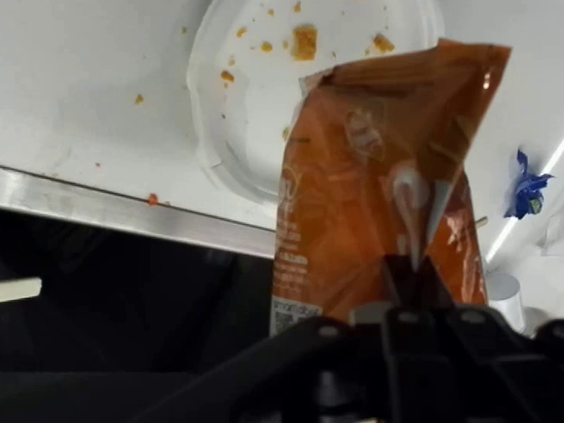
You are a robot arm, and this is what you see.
Tell me which of the point at 330,422 and the point at 65,160 sits nearer to the lens. Answer: the point at 330,422
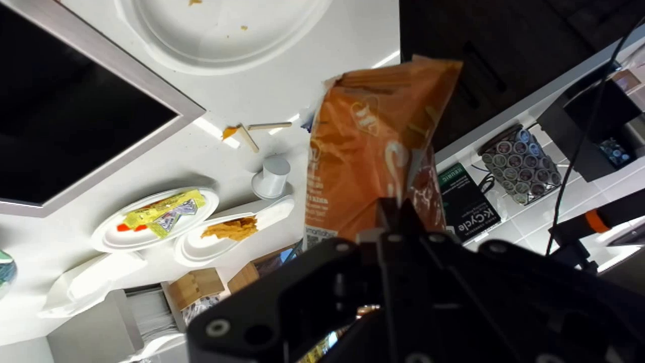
Tell me which of the point at 356,178 and the point at 12,196 sits nearer to the lens. Answer: the point at 356,178
